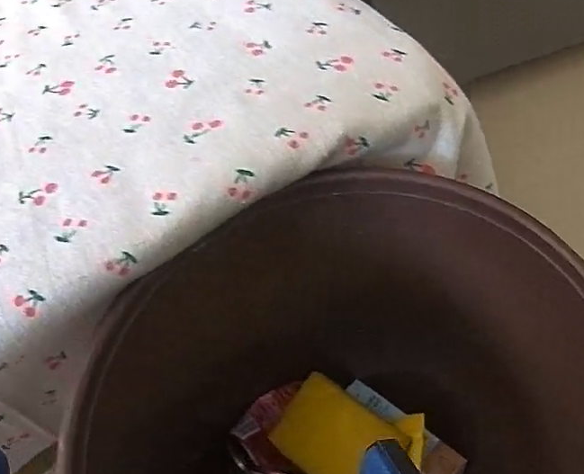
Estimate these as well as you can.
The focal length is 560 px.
[INFO] camera-to-spot at pixel column 97, row 373 distance: 21.0 centimetres
[INFO] the spot at pixel column 410, row 276 distance from the spot at pixel column 97, row 373: 17.4 centimetres
[INFO] shallower of the spot at pixel column 110, row 31 and the spot at pixel column 115, row 328: the spot at pixel column 115, row 328
[INFO] direct distance the spot at pixel column 110, row 31–the spot at pixel column 526, row 380: 30.5 centimetres
[INFO] the spot at pixel column 27, row 192 distance from lens: 22.6 centimetres
[INFO] measured depth of the spot at pixel column 526, row 380: 28.1 centimetres
[INFO] the spot at pixel column 410, row 276 camera distance: 30.1 centimetres
[INFO] 3D distance between the spot at pixel column 225, row 51 and the spot at pixel column 115, row 328: 15.1 centimetres
